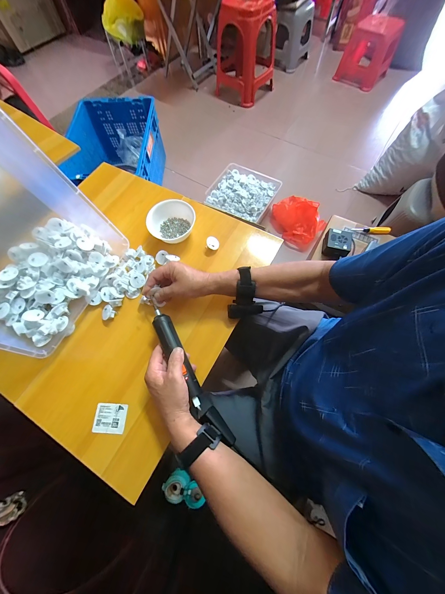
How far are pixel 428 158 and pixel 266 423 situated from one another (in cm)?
124.1

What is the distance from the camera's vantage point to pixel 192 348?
0.46 metres

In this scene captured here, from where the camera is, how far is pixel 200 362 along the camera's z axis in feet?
1.46

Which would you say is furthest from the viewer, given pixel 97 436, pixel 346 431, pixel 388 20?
pixel 388 20

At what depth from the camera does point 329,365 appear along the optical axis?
1.137 feet

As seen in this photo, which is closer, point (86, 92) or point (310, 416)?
point (310, 416)

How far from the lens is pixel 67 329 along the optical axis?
466mm

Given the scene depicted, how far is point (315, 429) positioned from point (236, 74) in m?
2.09

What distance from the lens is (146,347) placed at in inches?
18.29

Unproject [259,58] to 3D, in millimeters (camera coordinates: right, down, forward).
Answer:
(237, -1528, 1421)

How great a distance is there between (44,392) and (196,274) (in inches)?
14.64

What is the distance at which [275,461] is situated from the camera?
444 millimetres

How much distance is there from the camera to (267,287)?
428mm

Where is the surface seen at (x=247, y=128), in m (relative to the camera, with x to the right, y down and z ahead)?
(0.159, -1.088, 1.432)

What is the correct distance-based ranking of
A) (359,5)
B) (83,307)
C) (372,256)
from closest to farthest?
1. (372,256)
2. (83,307)
3. (359,5)

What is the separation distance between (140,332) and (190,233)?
26.7 cm

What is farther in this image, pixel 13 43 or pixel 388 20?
pixel 13 43

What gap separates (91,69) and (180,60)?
2.066ft

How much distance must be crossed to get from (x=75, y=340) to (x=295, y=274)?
476mm

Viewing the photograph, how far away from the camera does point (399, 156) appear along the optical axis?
3.316 feet

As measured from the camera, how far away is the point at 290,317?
52.3 cm

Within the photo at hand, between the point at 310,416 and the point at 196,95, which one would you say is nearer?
the point at 310,416

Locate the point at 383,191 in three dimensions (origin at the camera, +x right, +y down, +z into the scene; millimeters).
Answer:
(821, -538, 1130)
